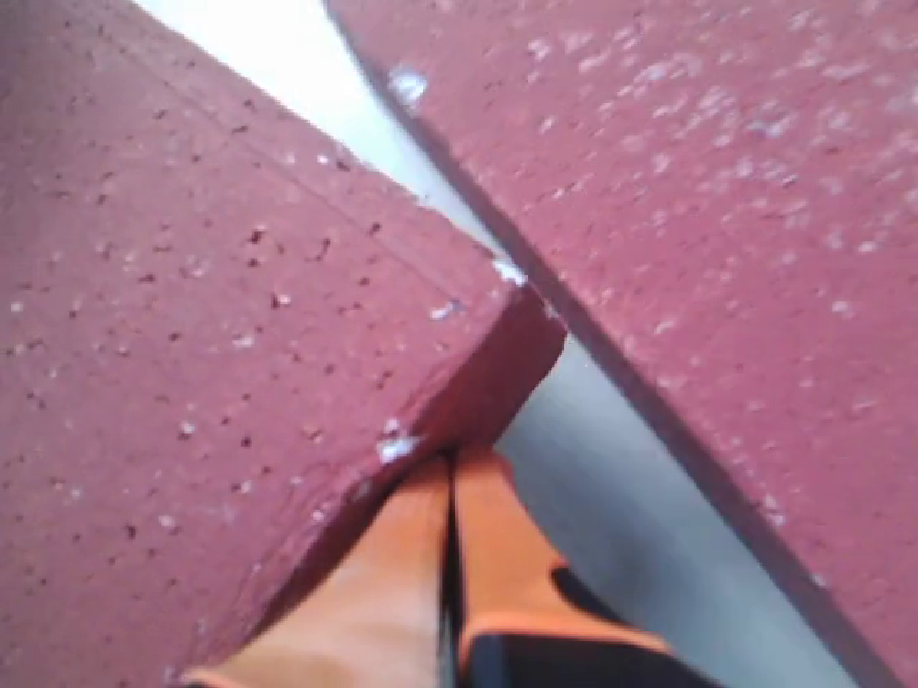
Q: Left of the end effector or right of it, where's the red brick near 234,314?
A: left
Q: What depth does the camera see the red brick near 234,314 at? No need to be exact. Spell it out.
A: eleven centimetres
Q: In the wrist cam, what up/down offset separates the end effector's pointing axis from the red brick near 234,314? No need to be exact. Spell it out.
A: up: three centimetres
